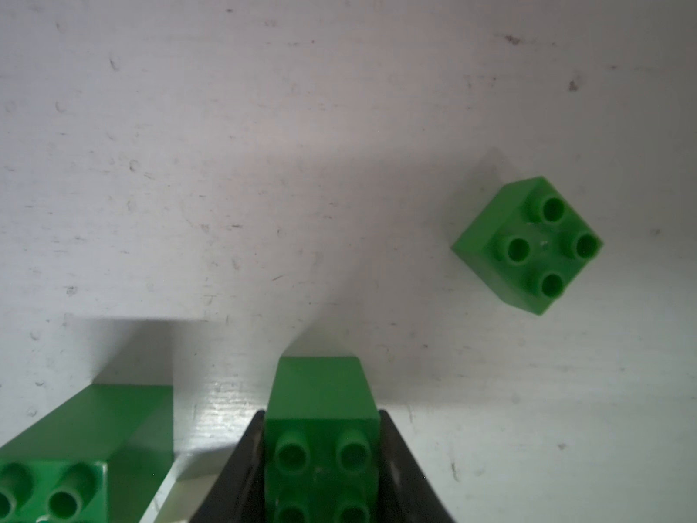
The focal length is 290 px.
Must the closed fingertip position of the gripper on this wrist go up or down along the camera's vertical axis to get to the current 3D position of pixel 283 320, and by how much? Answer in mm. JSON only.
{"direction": "up", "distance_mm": 28}

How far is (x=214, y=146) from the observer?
103 millimetres

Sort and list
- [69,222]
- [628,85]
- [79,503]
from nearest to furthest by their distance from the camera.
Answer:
[79,503] → [69,222] → [628,85]

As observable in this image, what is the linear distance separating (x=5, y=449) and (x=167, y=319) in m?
0.050

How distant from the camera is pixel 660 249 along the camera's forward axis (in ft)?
0.435

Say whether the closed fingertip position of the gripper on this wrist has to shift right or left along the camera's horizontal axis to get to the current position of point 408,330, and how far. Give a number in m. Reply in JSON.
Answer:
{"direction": "right", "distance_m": 0.032}

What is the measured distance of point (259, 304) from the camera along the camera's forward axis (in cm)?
11.2

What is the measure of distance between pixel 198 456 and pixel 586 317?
16.7cm

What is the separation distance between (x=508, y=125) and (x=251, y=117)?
0.321ft

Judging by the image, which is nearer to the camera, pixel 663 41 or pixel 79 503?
pixel 79 503

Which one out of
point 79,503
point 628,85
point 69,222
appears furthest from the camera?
point 628,85

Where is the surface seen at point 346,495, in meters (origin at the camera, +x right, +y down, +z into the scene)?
(-0.001, 0.058, 0.079)

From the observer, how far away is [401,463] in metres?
0.074

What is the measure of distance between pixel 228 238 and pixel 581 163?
140 mm

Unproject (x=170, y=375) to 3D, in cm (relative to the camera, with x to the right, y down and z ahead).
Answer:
(-7.0, 4.1, 10.9)

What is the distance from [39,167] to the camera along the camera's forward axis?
0.309 ft

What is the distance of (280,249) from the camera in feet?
0.362

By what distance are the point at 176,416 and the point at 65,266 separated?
0.067 m

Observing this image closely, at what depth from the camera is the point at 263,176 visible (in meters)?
0.107

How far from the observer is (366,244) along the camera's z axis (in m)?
0.115

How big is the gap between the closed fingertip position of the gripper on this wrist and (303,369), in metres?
0.019

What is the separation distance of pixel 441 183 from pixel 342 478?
98mm

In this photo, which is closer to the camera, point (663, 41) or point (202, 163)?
point (202, 163)

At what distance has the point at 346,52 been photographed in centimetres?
10.7

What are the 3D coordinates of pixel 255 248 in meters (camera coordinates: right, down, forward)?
(-0.035, -0.005, 0.109)

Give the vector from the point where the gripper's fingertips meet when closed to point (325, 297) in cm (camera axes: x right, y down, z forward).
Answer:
(-0.1, -3.7, 2.0)

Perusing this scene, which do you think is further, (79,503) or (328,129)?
(328,129)
